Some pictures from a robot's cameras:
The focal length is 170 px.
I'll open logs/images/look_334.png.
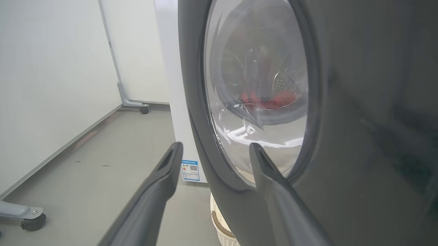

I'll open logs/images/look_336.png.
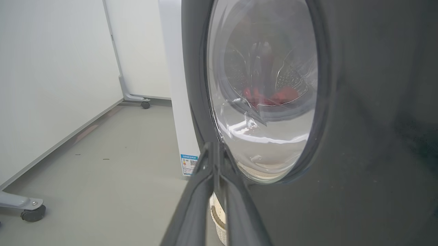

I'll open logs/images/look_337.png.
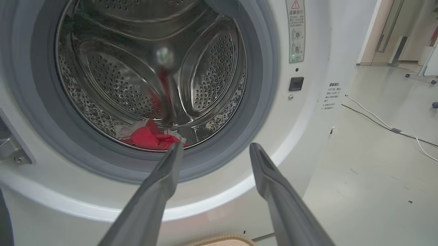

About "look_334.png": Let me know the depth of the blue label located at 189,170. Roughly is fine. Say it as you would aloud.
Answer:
Sixty-one centimetres
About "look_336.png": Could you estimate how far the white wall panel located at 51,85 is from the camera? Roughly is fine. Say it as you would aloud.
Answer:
Sixty-eight centimetres
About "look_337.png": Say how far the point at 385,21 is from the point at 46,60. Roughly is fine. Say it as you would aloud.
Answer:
Four hundred thirteen centimetres
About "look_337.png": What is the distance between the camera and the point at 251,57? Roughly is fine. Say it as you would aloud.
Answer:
Twenty-three centimetres
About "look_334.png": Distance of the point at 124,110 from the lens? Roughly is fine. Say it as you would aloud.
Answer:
One hundred twenty-eight centimetres
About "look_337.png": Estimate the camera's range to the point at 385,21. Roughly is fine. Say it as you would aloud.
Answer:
Two hundred fifty-three centimetres
